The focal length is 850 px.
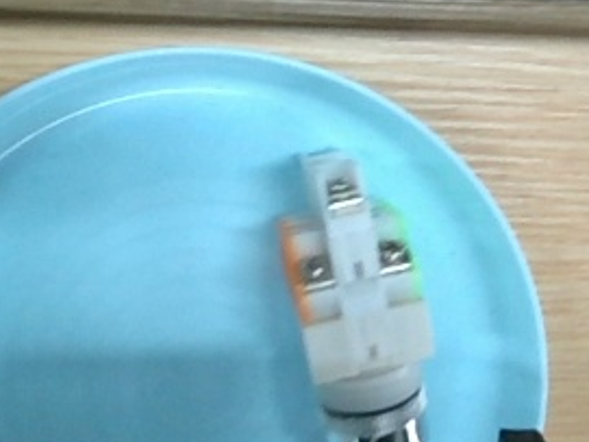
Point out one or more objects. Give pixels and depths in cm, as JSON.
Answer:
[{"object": "light-blue plate", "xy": [83, 299], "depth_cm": 23.2}, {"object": "red button", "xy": [355, 310], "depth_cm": 20.3}]

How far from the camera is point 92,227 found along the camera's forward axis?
0.23 metres

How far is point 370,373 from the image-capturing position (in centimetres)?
21.0

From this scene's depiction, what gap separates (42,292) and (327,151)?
0.09m

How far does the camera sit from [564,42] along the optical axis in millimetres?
237

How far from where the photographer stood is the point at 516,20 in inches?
9.19

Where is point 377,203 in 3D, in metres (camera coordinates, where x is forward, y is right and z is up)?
(0.218, 0.021, 0.005)

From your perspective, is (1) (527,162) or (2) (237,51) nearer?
(2) (237,51)

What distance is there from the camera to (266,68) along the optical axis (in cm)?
21.5

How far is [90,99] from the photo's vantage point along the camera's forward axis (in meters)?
0.21

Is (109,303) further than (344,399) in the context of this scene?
Yes

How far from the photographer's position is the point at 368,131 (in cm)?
22.5

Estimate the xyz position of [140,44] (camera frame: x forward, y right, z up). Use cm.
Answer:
(22.2, -4.1, 4.7)

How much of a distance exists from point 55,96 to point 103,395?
8.4 cm

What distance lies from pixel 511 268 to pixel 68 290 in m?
0.12

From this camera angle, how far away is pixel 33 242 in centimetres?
22.6

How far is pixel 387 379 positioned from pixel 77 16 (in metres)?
0.12
